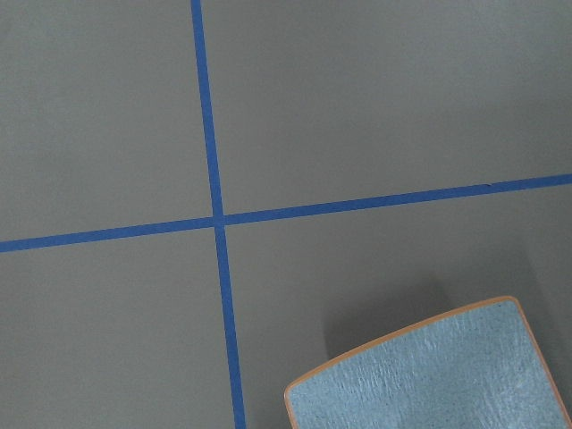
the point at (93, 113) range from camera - 16.3 inches
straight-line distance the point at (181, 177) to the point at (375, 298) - 8.8 inches
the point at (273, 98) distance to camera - 16.5 inches
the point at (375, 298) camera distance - 15.7 inches
